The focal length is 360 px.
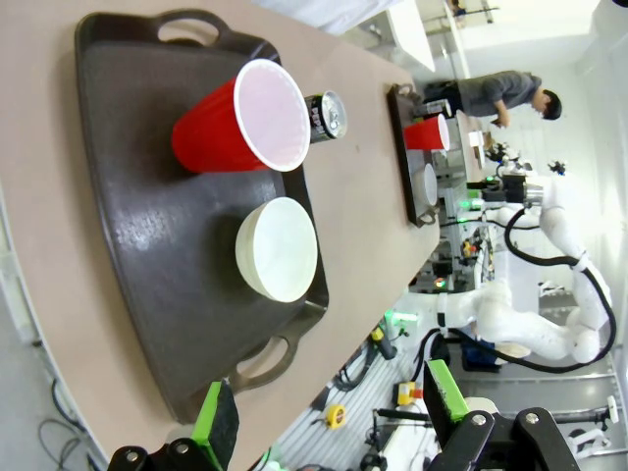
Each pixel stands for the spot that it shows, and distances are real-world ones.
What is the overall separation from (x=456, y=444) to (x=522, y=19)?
4.40 m

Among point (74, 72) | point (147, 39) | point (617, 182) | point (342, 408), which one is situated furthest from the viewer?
point (617, 182)

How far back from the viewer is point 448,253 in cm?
299.5

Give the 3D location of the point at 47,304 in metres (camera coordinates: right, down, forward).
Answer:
(-0.199, 0.047, 0.210)

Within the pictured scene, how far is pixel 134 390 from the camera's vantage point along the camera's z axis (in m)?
0.27

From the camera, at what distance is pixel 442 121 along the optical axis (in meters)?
0.92

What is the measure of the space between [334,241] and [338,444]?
0.59 meters

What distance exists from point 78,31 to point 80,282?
200mm

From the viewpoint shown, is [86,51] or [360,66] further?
[360,66]

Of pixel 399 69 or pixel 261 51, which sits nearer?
pixel 261 51

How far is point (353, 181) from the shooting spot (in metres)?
0.65

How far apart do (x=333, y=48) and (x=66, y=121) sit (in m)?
0.55

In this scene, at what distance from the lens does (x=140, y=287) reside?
0.929ft

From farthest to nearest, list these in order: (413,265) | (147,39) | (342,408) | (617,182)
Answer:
(617,182)
(413,265)
(342,408)
(147,39)

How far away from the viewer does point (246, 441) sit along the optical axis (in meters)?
0.37

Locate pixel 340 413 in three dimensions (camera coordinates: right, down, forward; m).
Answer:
(0.066, 0.431, 0.817)

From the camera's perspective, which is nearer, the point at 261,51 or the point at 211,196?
the point at 211,196

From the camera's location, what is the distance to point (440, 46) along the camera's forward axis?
3.63 metres

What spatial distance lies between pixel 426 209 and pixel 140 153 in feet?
3.06

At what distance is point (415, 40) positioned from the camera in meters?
1.29

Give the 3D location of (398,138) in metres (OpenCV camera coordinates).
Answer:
(0.218, -0.262, 0.872)

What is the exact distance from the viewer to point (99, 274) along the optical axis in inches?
9.92

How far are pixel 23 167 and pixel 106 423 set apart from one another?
0.708ft
